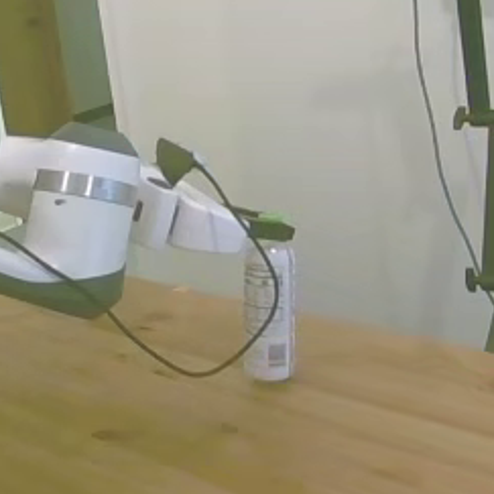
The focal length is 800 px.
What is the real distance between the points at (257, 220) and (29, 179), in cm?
27.7
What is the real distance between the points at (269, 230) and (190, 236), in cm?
14.4
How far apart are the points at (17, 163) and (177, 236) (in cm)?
17.4
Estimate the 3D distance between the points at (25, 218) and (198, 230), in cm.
17.6
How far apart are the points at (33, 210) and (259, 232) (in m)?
0.284
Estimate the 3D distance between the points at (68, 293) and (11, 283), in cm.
5.5
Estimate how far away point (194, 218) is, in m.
0.793
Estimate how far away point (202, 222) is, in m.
0.795
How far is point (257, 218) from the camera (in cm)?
89.3
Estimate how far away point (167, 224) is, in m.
0.792
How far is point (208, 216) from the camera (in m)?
0.795
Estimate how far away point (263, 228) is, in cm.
90.2
